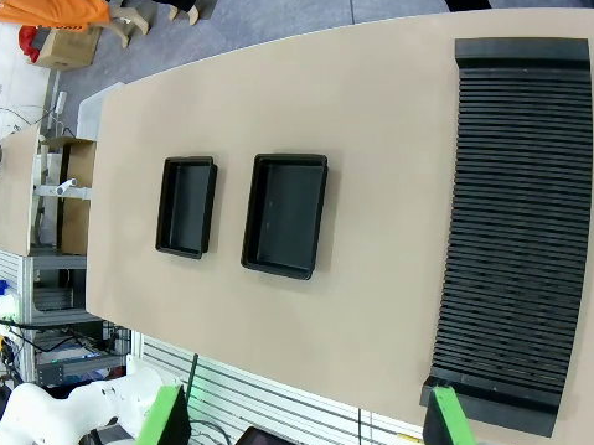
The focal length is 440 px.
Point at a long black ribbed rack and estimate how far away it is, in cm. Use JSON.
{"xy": [518, 228], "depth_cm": 49.3}
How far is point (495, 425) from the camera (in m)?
0.525
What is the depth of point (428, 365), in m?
0.588
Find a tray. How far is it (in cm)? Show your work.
Location: (288, 185)
Edges: (276, 274), (292, 154)
Span in pixels = √((292 − 276)² + (274 − 154)²) = 121 px
True span ≈ 19.1 cm
Distance from the camera = focal length × true span / span in pixels = 440 × 19.1 / 121 = 69.5 cm
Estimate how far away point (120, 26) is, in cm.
241.2
